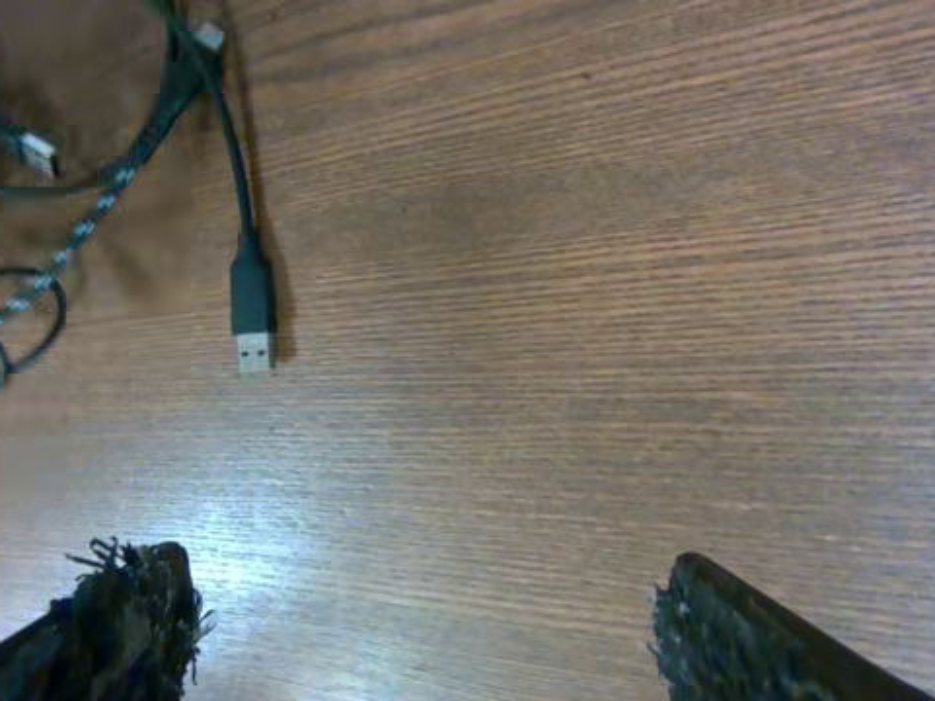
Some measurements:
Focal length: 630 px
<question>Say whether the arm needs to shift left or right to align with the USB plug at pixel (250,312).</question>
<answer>Left, I think.</answer>
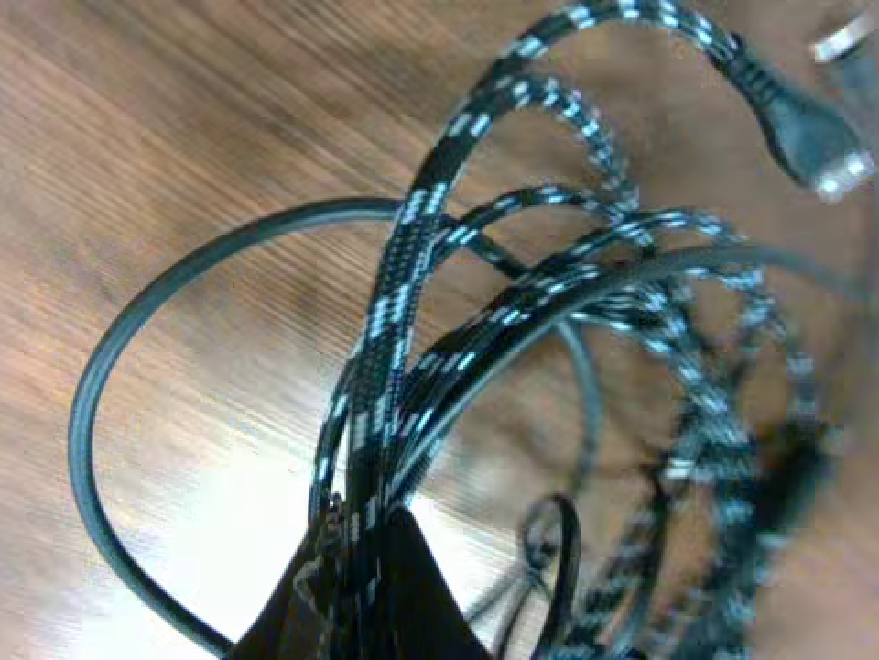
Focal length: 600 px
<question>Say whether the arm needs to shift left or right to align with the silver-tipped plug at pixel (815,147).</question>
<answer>Right, I think.</answer>
